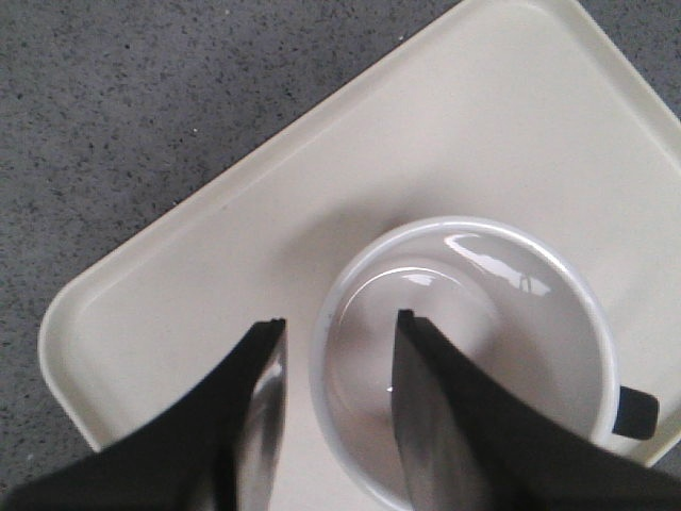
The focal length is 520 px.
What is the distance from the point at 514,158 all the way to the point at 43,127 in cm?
23.0

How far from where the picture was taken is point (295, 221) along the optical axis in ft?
0.82

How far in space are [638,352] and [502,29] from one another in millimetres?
172

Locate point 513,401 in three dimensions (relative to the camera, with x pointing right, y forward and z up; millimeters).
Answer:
(27, 81, -26)

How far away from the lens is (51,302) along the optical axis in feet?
0.75

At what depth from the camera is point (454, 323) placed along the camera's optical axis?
0.803ft

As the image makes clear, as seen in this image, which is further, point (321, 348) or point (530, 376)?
point (530, 376)

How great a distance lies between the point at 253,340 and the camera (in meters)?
0.10

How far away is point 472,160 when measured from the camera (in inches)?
10.17

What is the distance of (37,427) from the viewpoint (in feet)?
0.77

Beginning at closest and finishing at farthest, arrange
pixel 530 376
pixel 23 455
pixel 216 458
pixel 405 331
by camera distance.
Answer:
1. pixel 216 458
2. pixel 405 331
3. pixel 530 376
4. pixel 23 455

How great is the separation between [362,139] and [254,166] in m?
0.05

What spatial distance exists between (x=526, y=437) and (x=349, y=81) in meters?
0.22

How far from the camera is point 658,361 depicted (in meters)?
0.25

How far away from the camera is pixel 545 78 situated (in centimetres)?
26.6

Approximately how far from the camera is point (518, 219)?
25.5 cm

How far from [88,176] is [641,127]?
273mm

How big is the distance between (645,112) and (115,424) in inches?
11.54

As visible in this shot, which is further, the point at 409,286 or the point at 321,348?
the point at 409,286

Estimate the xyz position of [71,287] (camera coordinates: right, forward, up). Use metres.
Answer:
(-0.119, 0.231, -0.025)

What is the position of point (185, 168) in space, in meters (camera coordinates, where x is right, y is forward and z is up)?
(-0.076, 0.254, 0.031)

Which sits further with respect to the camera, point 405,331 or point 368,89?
point 368,89

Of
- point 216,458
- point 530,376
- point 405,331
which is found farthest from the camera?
point 530,376
